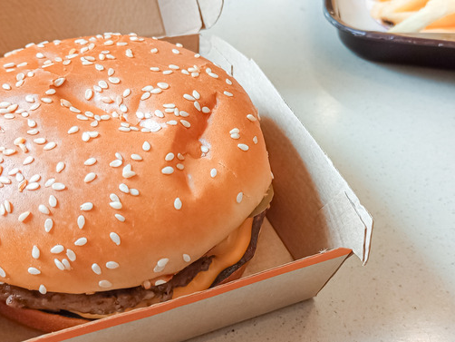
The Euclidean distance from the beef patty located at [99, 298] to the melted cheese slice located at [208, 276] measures 3.5 cm.
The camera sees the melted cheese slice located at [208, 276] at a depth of 21.1 cm.
